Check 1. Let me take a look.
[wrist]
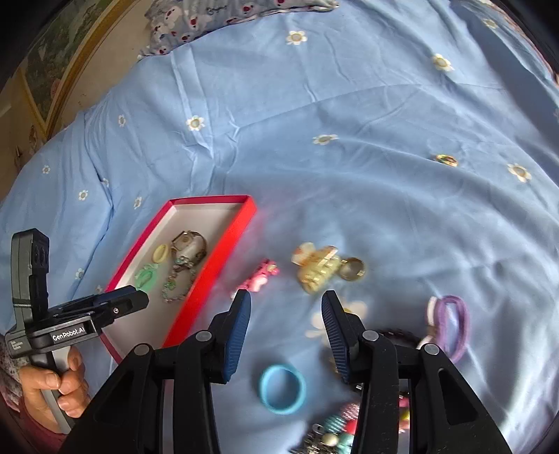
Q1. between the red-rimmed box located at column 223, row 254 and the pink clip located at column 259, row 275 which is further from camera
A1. The red-rimmed box.

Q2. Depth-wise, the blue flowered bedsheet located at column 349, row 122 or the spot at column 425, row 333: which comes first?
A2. The spot at column 425, row 333.

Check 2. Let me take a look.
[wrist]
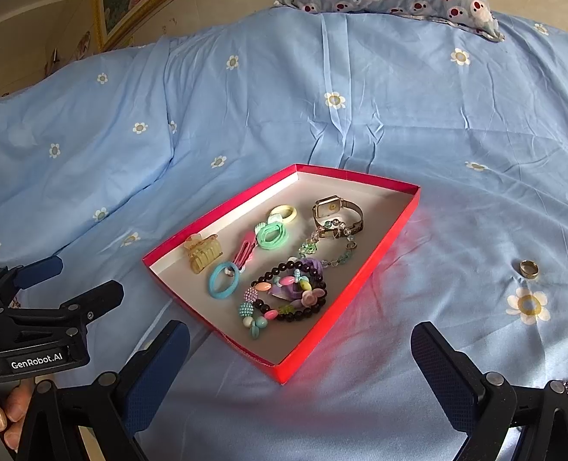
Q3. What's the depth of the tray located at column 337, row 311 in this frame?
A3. 18.9 cm.

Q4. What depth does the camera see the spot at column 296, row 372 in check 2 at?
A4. 16.2 cm.

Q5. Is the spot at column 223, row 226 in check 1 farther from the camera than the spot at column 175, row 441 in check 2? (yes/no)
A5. Yes.

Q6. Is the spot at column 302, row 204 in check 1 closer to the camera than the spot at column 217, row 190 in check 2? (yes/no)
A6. Yes.

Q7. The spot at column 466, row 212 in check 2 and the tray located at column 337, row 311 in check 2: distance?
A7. 22.3 cm.

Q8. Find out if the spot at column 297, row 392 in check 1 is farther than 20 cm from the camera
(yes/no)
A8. No.

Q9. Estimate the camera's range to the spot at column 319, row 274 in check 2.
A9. 22.7 cm.

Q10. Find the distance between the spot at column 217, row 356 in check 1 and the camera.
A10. 6.9 cm.

